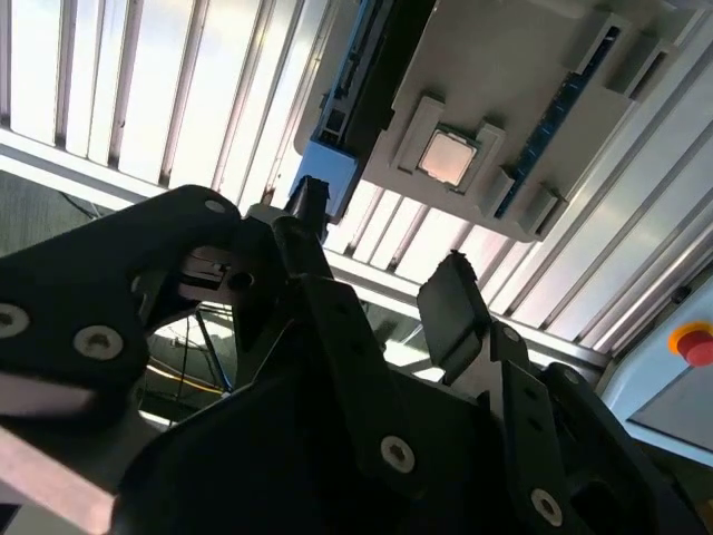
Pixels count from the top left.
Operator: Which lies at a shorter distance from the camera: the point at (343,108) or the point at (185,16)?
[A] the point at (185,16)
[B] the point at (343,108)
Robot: B
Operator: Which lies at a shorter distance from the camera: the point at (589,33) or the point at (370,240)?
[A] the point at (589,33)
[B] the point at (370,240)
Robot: A
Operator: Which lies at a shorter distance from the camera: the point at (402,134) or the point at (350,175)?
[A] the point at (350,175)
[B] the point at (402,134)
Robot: A
